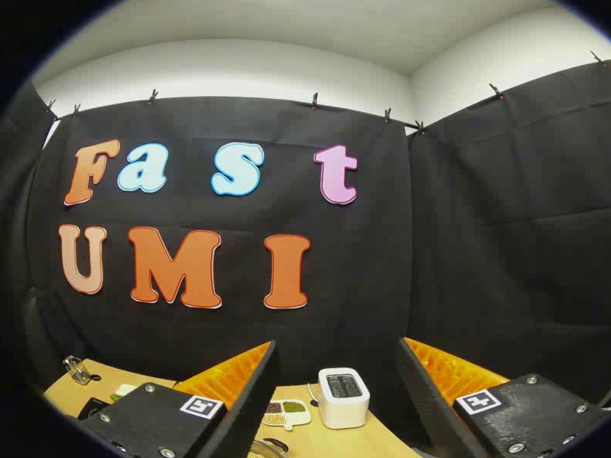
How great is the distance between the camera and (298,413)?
54.8 cm

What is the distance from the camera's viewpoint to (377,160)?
1.04 metres

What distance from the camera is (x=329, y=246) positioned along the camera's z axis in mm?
936

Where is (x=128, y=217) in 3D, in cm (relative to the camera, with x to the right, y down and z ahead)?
(-66.4, -5.4, 74.2)

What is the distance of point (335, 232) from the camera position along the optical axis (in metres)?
0.95

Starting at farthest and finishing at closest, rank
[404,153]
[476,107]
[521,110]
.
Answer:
[404,153], [476,107], [521,110]

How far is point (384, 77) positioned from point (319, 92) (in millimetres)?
559

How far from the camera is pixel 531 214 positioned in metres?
0.51

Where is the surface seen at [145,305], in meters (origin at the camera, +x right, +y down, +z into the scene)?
(-0.599, 0.307, 0.723)

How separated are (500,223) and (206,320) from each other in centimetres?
109.0

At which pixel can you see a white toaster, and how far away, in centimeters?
(343, 397), 47.9 centimeters

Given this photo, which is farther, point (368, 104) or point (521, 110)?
point (368, 104)

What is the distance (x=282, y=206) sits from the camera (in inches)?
34.97

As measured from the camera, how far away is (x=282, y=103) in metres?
0.95

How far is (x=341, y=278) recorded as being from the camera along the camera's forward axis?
93.8 centimetres

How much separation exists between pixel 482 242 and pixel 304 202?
675 millimetres

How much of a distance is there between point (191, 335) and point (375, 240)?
2.771 ft

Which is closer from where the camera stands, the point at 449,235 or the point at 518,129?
the point at 518,129
